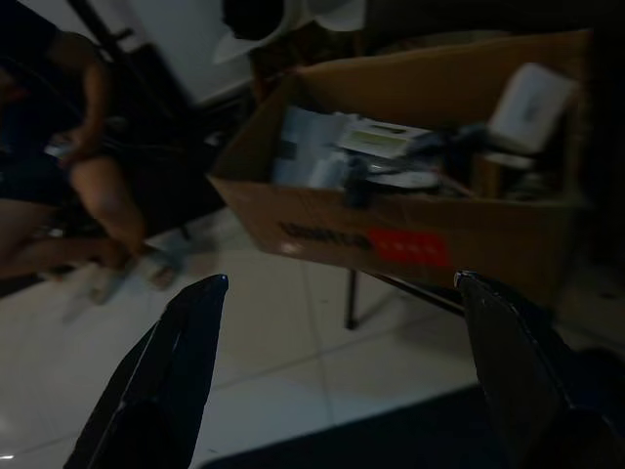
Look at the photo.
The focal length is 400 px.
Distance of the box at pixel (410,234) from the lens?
Approx. 43.7 cm
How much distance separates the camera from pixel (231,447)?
Approx. 88.8 cm
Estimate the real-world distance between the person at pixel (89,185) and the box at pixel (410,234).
Approx. 98.7 cm
